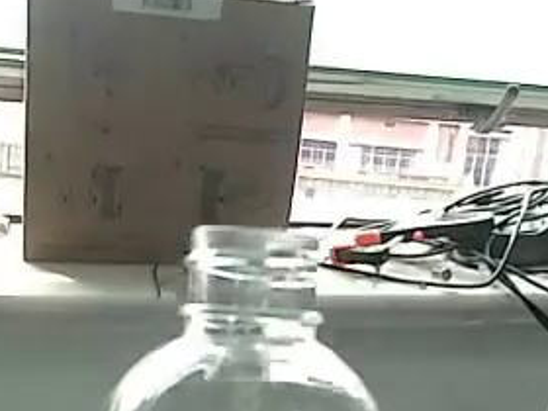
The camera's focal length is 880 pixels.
### What depth does the camera see the surface at (x=79, y=296) at?
a) 523 millimeters
b) 744 millimeters
a)

### I'd like the distance from the camera to the surface at (x=247, y=38).
a) 291 millimeters
b) 1068 millimeters
c) 557 millimeters
c)

### Measure the straight-line distance from the surface at (x=410, y=274) to the surface at (x=79, y=296).
a) 227 millimeters
b) 896 millimeters
c) 1781 millimeters
d) 451 millimeters
a)

